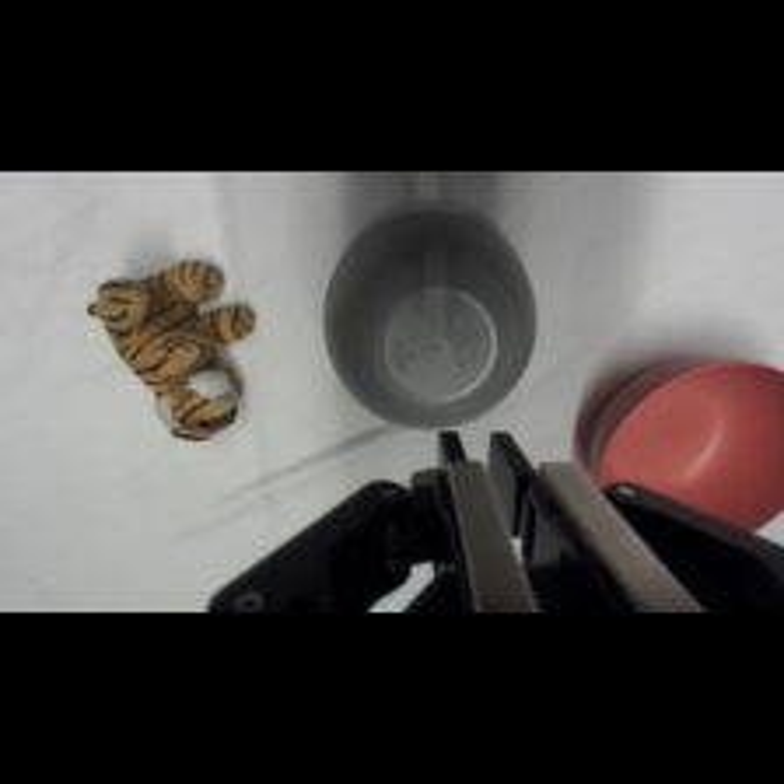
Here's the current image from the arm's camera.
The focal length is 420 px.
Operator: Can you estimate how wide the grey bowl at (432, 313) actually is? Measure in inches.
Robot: approximately 6.1 inches
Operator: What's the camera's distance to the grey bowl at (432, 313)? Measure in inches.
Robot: approximately 11.5 inches
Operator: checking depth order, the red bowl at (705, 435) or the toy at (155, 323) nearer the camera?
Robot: the toy
